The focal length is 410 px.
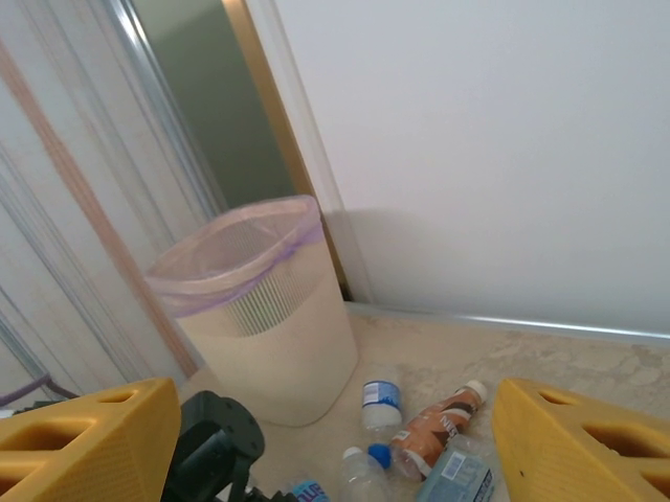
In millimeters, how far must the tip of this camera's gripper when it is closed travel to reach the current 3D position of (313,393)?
579

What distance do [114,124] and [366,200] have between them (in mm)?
529

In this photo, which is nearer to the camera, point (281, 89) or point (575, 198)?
point (575, 198)

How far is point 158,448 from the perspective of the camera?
8.5cm

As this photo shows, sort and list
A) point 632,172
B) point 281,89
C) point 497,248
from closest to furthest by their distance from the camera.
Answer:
point 632,172 → point 497,248 → point 281,89

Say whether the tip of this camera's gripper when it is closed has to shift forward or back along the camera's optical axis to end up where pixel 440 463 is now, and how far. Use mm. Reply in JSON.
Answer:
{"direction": "forward", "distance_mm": 376}

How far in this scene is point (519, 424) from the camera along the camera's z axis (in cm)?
8.1

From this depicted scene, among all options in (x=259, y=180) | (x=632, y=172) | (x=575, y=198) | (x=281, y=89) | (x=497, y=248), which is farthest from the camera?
(x=259, y=180)

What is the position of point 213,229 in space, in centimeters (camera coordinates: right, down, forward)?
(-21.7, -3.4, 74.9)

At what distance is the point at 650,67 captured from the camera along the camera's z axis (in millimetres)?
501

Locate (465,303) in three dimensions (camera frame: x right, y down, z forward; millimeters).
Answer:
(273, 114, 846)

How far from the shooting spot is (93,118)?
789mm

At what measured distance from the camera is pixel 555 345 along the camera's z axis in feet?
2.08

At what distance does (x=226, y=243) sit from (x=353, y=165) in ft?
0.95

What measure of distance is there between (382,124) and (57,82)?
0.59 meters

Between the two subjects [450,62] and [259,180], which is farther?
[259,180]

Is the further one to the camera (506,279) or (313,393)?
(506,279)

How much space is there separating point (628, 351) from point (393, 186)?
1.503 feet

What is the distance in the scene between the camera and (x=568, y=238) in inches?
26.09

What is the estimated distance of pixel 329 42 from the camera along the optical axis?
71.1 cm

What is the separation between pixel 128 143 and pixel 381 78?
1.733 ft

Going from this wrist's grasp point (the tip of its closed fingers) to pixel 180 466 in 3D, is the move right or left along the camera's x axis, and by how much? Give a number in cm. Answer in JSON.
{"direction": "left", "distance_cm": 11.3}

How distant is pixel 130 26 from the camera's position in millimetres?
818

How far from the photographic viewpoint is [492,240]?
0.74m

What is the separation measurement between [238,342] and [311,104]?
1.566 ft

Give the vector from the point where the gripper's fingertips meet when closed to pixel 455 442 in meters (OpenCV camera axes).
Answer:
(0.146, 0.198, 0.395)

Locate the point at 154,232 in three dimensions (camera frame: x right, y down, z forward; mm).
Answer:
(-384, -34, 886)
